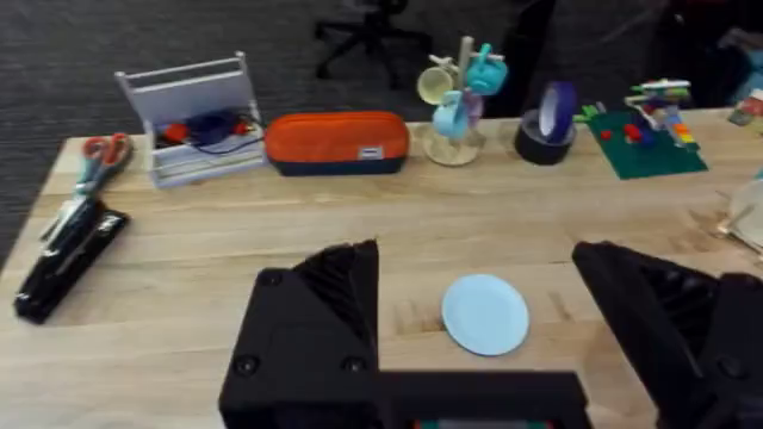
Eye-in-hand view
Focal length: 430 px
**Question:** What's the minimum gripper opening that fits around the plate in m? No need to be exact.
**Answer:** Approximately 0.12 meters.

**Question:** If I'm looking through this camera, how far away is the plate in m? No need to be exact.
**Answer:** Approximately 0.59 meters.

**Question:** What's the z-distance of the black stapler from the camera in m? No need to be exact.
**Answer:** Approximately 0.59 meters.

**Question:** What distance separates the black stapler at (66,262) from the plate at (485,312) in m? No need to be exact.
**Answer:** Approximately 0.58 meters.

